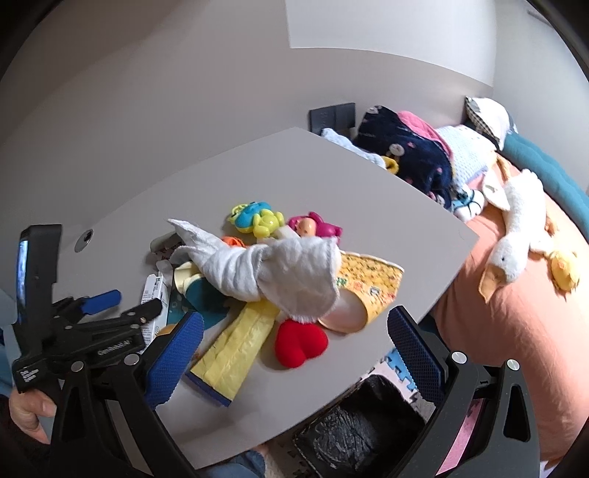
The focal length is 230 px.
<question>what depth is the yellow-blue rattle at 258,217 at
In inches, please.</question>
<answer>Its depth is about 11 in.</answer>
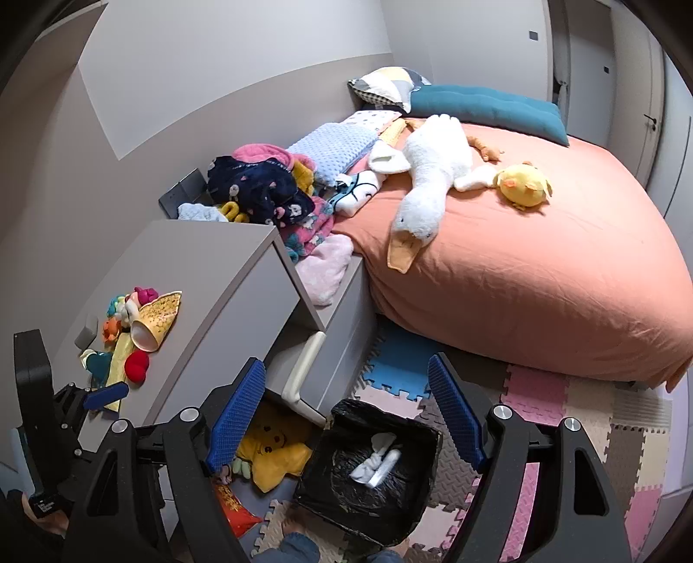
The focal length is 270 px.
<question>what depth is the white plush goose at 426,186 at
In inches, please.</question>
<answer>Its depth is about 29 in.</answer>
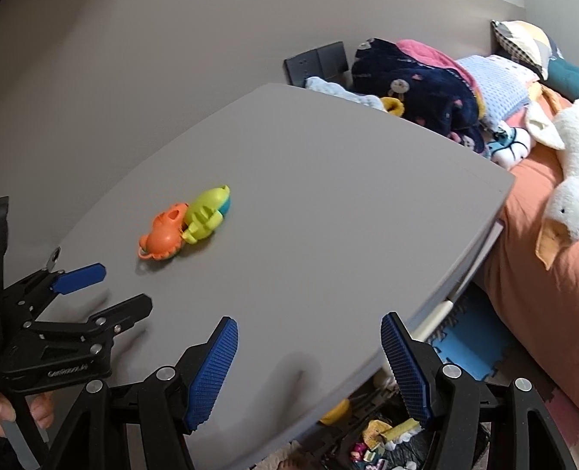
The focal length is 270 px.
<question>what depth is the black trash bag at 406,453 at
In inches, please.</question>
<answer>Its depth is about 21 in.</answer>
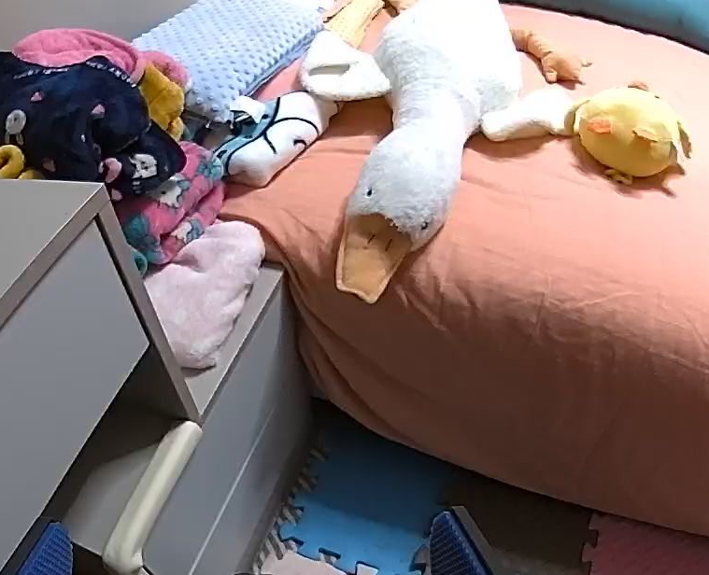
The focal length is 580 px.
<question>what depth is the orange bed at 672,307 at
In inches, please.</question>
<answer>Its depth is about 28 in.</answer>
